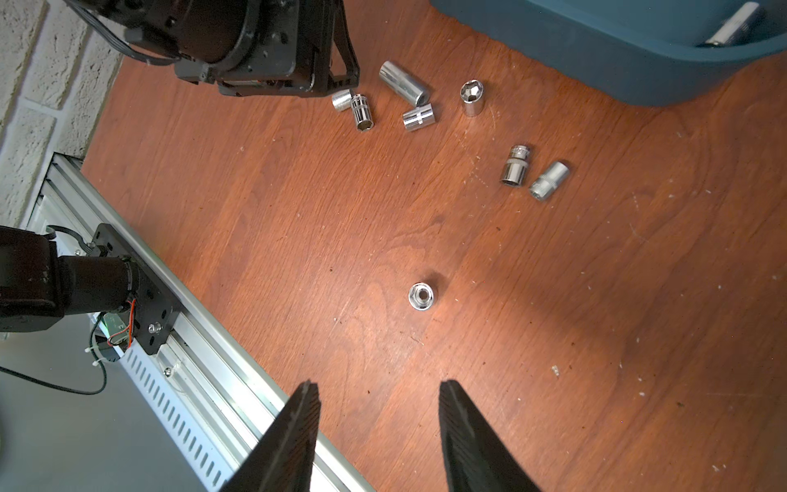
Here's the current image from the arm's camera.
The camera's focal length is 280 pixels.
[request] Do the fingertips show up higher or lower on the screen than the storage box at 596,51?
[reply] lower
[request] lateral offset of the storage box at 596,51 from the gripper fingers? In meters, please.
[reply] right: 0.12
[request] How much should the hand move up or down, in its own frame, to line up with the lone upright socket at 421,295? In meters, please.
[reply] down: 0.04
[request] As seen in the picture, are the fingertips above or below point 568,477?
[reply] above
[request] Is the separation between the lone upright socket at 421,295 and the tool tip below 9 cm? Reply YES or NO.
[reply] NO
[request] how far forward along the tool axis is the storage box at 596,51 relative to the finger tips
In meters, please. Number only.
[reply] 0.12
